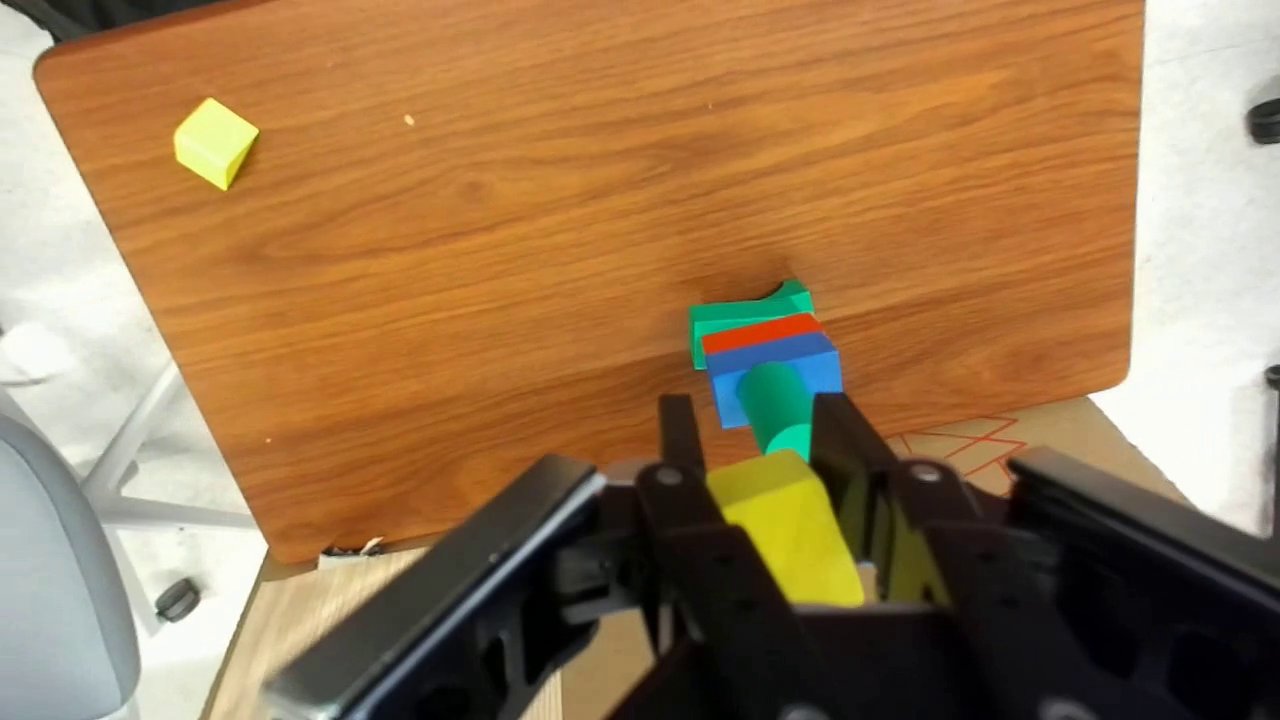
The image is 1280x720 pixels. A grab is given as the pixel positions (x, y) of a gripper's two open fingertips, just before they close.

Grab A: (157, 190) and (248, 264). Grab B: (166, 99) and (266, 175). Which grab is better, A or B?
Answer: B

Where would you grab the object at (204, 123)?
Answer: [[168, 117], [260, 173]]

